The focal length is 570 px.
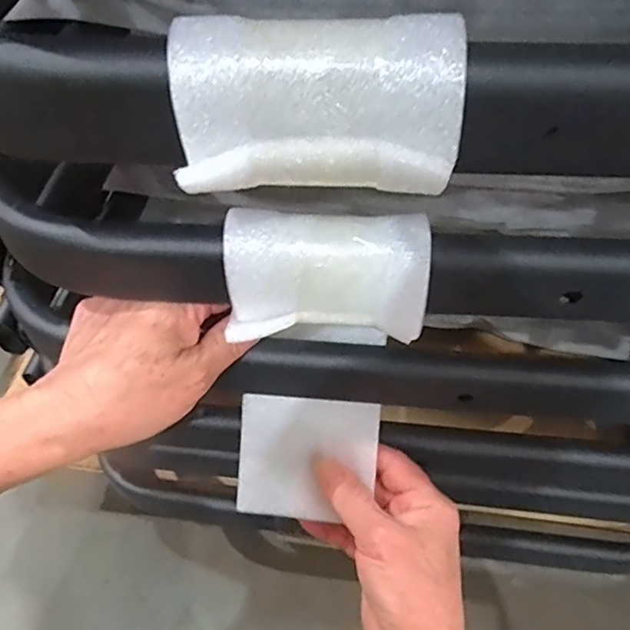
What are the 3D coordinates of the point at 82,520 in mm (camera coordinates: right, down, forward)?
(-262, 232, 646)

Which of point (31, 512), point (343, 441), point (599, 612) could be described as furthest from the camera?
point (31, 512)

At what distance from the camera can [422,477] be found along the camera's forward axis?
322 mm

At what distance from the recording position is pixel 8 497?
0.647m

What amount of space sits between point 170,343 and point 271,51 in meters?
0.139

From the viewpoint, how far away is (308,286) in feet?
0.746

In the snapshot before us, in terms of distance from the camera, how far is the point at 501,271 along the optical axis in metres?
0.225

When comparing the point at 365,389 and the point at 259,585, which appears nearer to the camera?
the point at 365,389

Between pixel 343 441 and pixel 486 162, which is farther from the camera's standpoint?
pixel 343 441

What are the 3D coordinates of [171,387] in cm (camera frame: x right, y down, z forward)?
(-6.3, 3.2, 25.2)

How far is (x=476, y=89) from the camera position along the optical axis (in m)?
0.154

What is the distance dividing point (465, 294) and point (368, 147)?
0.090m

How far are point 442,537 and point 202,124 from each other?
0.795ft

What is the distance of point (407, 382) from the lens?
0.985 feet

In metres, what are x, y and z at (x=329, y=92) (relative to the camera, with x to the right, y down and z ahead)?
(0.004, -0.061, 0.156)

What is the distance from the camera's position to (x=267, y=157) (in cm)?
16.6

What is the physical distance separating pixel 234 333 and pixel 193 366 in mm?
31

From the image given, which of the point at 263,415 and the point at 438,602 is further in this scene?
the point at 263,415

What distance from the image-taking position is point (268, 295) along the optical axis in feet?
0.763

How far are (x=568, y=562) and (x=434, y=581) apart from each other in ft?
0.825

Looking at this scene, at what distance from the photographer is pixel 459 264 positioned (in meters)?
0.223

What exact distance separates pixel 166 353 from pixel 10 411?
0.217ft

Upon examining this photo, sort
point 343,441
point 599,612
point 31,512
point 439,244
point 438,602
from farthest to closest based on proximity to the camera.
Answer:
point 31,512, point 599,612, point 343,441, point 438,602, point 439,244
